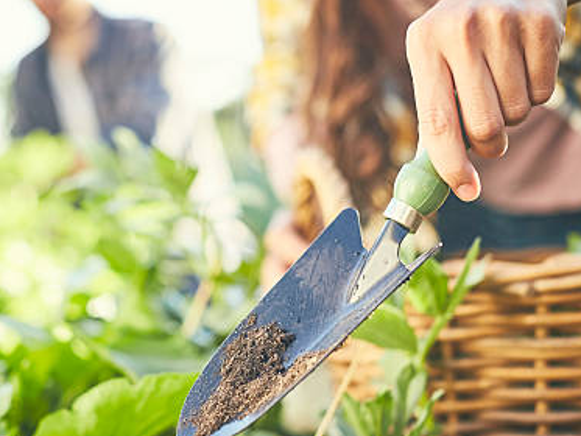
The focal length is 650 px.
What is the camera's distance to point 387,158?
1.24 m

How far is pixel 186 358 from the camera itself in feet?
2.03

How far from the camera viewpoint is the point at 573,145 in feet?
4.64

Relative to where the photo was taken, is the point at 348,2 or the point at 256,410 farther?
the point at 348,2

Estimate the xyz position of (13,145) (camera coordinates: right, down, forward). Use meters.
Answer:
(-1.05, -0.28, 2.39)

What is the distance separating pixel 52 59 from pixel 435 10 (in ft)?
9.21

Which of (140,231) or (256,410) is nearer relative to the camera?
(256,410)

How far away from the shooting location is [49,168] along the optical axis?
6.30 feet

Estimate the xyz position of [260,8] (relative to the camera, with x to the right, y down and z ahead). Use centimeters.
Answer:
(-7, -50, 157)

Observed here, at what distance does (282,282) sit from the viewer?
18.8 inches

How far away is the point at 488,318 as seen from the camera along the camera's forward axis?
0.57 metres

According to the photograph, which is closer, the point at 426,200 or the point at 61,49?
the point at 426,200

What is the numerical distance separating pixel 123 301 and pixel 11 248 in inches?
14.0

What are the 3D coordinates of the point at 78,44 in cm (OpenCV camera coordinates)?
(-97, -79, 291)

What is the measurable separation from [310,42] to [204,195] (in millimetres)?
574

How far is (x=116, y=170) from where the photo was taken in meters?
0.89

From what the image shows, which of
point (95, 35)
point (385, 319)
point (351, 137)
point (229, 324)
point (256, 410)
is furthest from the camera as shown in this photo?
point (95, 35)

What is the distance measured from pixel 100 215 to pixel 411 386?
55cm

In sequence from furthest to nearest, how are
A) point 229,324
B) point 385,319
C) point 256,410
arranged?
point 229,324, point 385,319, point 256,410

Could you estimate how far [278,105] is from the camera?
1560 mm

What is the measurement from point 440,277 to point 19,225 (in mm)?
1164

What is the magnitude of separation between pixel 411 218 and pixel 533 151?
3.63 ft

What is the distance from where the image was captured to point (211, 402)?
42 centimetres
